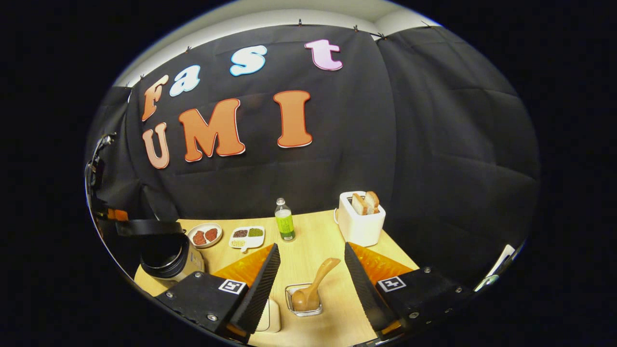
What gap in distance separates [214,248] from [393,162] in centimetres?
101.5

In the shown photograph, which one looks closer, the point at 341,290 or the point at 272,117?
the point at 341,290

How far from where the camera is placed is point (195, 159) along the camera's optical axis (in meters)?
0.633

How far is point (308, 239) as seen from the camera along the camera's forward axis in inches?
21.28

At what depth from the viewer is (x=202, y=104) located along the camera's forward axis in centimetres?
54.7

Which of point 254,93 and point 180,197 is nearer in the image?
point 254,93

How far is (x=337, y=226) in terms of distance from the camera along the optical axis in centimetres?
60.3

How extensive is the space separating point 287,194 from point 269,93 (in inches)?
22.18

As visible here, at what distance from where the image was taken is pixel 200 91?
521 millimetres

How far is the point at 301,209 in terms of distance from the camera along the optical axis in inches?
31.27

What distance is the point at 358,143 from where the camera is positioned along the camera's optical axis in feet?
2.391

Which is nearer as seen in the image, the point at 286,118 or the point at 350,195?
the point at 350,195

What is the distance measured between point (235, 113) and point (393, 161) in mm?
870

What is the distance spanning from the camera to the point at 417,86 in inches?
19.00

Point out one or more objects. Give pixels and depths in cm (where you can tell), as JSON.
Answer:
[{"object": "chopstick holder", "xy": [314, 313]}, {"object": "counter", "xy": [317, 241], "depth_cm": 52.4}, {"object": "small divided tray", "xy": [247, 234], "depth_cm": 57.1}, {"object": "wooden spoon", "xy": [313, 286], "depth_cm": 23.6}, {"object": "rice cooker", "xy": [166, 250]}]

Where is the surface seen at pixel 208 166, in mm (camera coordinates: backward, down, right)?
(-657, -63, -511)

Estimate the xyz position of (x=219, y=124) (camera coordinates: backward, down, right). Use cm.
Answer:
(-59.9, -28.4, -42.6)

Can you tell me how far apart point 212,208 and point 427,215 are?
113.7cm
